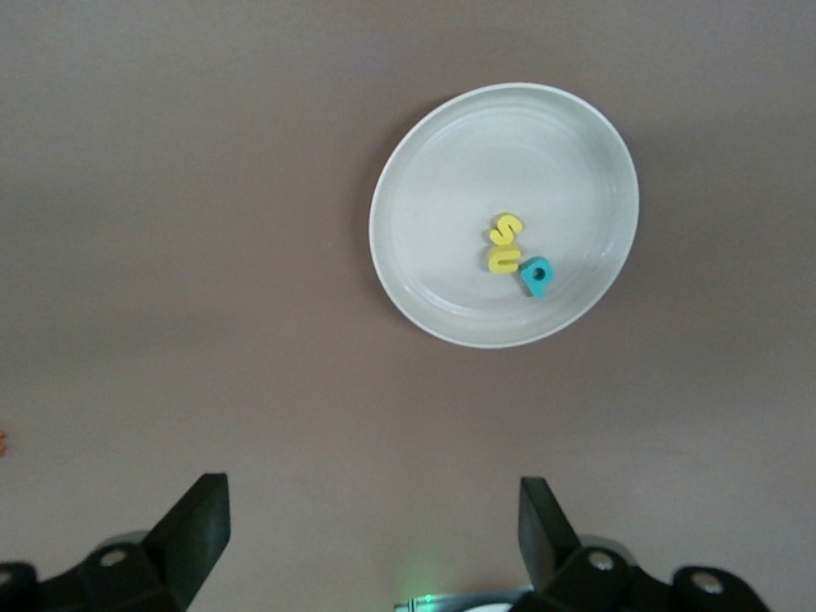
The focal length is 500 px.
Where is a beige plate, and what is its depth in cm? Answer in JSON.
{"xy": [446, 153], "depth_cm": 34.9}
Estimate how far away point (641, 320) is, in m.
0.43
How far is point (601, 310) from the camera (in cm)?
42.1
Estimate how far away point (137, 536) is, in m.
0.49
